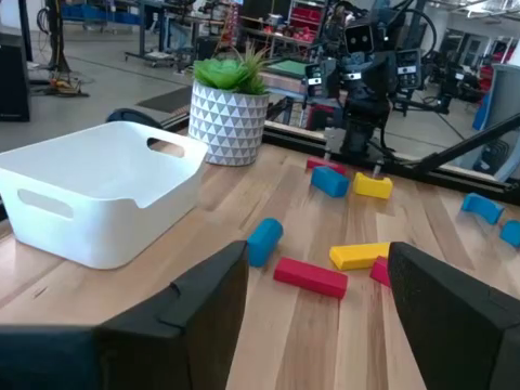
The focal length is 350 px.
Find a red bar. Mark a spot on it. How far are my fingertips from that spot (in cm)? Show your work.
Where the fingertips would meet: at (325, 259), depth ≈ 11.0 cm
Red bar: at (296, 272), depth ≈ 36.7 cm
Ahead = object depth - fingertip depth = 36.7 - 11.0 = 25.7 cm
Right of the fingertips ≈ -0.7 cm
Down from the fingertips ≈ 5.8 cm
Total distance = sqrt(ahead^2 + right^2 + down^2) = sqrt(25.7^2 + (-0.7)^2 + 5.8^2) = 26.4 cm
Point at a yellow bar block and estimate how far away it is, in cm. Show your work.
Position in the image: (371, 187)
Opposite edges: (355, 182), (391, 189)
Size in the image = sqrt((391 - 355)^2 + (189 - 182)^2) = 37 px
True size ≈ 6.4 cm
Distance from the camera = focal length * true size / size in the image = 350 * 6.4 / 37 = 60.5 cm
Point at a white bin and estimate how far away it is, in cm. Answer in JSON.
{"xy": [67, 194], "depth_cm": 29.7}
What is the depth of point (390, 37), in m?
0.556
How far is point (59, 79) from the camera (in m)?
3.586
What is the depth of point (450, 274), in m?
0.082
